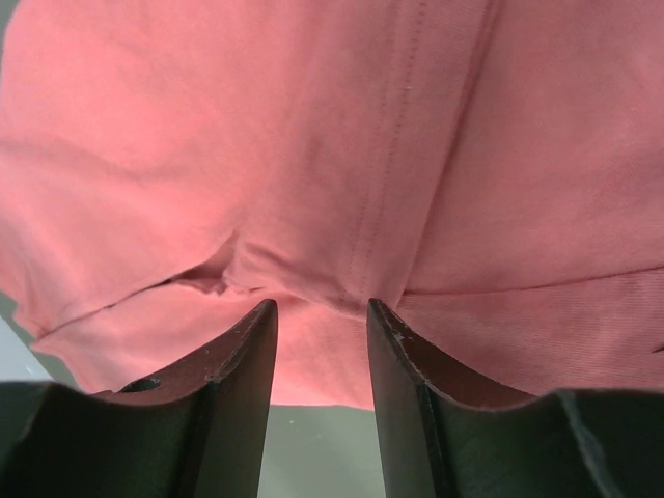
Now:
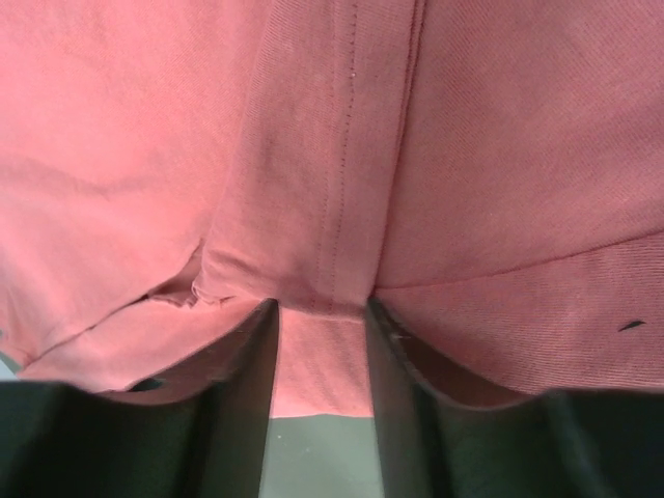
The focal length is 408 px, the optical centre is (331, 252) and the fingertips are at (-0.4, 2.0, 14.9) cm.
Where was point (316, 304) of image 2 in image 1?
[344, 303]
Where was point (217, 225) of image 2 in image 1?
[254, 219]
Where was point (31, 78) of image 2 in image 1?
[71, 61]
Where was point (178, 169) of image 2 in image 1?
[217, 162]
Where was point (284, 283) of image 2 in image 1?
[316, 280]
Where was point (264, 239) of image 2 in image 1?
[300, 236]
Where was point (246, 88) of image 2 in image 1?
[297, 90]
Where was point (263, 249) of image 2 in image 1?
[298, 246]
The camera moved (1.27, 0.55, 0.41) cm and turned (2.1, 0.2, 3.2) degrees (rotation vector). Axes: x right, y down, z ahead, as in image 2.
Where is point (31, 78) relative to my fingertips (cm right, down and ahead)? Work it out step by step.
In image 1: (71, 61)
Lens distortion: small
Corrected for the turn = (71, 61) rotated by (-2.1, -0.2, -3.2) degrees = (63, 93)
Shift in x = 63 - 31 = 32 px
Pixels from centre = 63 - 331 = -268 px
Depth = (focal length * move right - pixels from centre * move ahead) / shift = (408 * 1.27 - (-268) * 0.41) / 32 = (518.16 - (-109.88)) / 32 = 628.04 / 32 = 19.6 cm
Right of the camera: about -14.6 cm
Down from the camera: about -8.5 cm
From the fingertips = (right, down, depth) - fingertips = (-14.6, -8.5, 19.6) - (-0.4, 2.0, 14.9) = (-14.2, -10.5, 4.7) cm
Between the fingers? no
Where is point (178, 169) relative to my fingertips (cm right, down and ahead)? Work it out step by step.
In image 1: (217, 162)
Lens distortion: small
Corrected for the turn = (217, 162) rotated by (-2.1, -0.2, -3.2) degrees = (212, 184)
Shift in x = 212 - 178 = 34 px
Pixels from centre = 212 - 331 = -119 px
Depth = (focal length * move right - pixels from centre * move ahead) / shift = (408 * 1.27 - (-119) * 0.41) / 34 = (518.16 - (-48.79)) / 34 = 566.95 / 34 = 16.7 cm
Right of the camera = (x - centre x) * depth / focal length = (178 - 331) * 16.7 / 408 = -6.3 cm
Down from the camera = (y - centre y) * depth / focal length = (169 - 252) * 16.7 / 408 = -3.4 cm
From the fingertips = (right, down, depth) - fingertips = (-6.3, -3.4, 16.7) - (-0.4, 2.0, 14.9) = (-5.9, -5.4, 1.8) cm
Between the fingers? no
